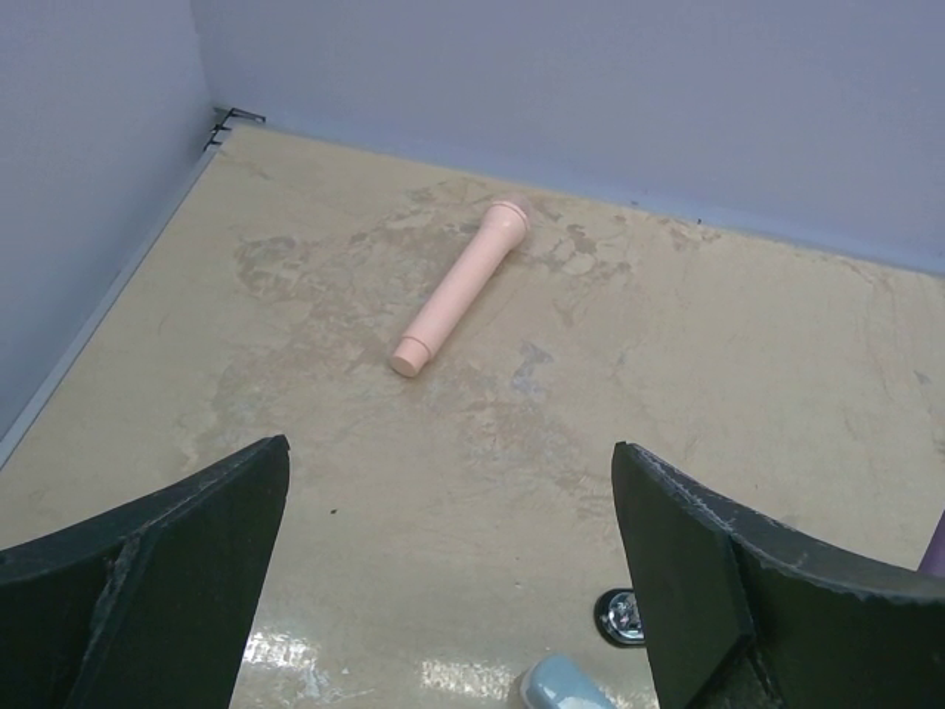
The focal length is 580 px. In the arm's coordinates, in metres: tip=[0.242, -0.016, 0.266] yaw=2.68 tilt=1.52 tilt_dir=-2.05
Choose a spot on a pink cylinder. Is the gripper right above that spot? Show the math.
Pink cylinder: at (504, 229)
Going straight down, the gripper lands at: (397, 661)
Offset right in the image ~ 0.070 m
Offset up in the image ~ 0.364 m
Image right, in the arm's axes = (cos(yaw), sin(yaw)) = (cos(2.68), sin(2.68)) = (-0.895, 0.445)
Image up, in the arm's axes = (-sin(yaw), cos(yaw)) = (-0.445, -0.895)
Move = offset right * image right + offset up * image up = 0.070 * (-0.895, 0.445) + 0.364 * (-0.445, -0.895) = (-0.225, -0.295) m
New position = tip + move = (0.242, -0.016) + (-0.225, -0.295) = (0.017, -0.311) m
Length of the move = sqrt((-0.225)**2 + (-0.295)**2) = 0.371 m
Lined up (within 0.02 m)? 0.371 >= 0.02, so no
